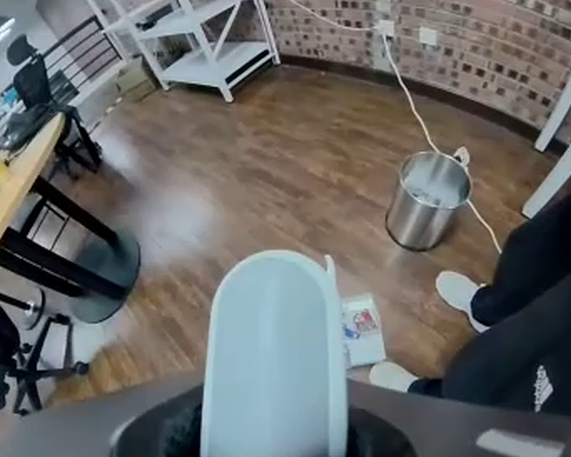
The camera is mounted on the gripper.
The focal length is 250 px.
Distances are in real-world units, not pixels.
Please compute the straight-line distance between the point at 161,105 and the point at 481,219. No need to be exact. Around 2.44 meters, point to point.
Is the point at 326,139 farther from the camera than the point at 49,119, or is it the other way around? Probably the point at 326,139.
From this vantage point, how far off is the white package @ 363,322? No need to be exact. Looks like 0.84 meters.
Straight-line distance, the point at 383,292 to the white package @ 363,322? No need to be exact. Best guess: 0.14 meters.
